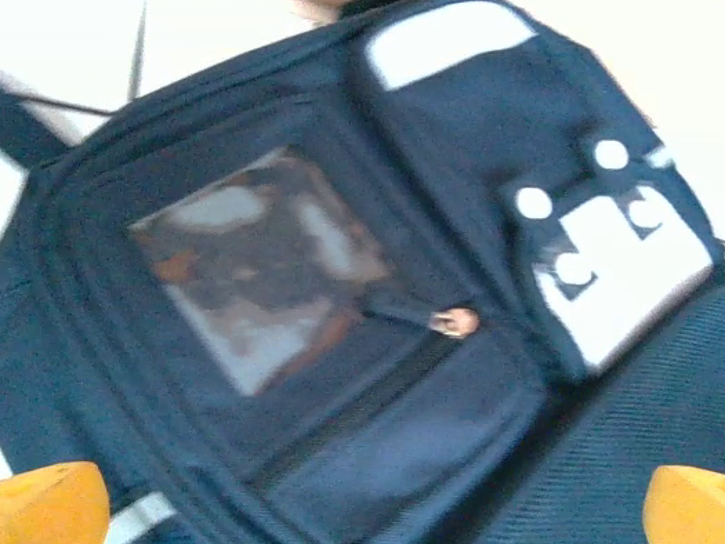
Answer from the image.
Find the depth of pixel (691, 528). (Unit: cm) Roughly 8 cm.
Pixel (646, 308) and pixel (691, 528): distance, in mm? Roughly 180 mm.
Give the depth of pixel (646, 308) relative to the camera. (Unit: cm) Roughly 24 cm.
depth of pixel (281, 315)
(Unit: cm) Roughly 21 cm.
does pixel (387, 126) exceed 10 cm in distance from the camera Yep.
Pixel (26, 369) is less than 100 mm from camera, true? Nope.
